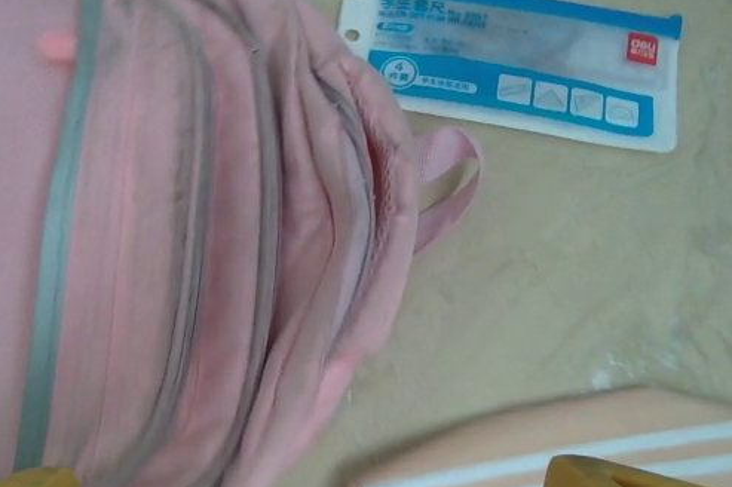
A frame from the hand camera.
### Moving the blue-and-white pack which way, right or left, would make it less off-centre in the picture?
left

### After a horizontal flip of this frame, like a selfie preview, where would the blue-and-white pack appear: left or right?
left

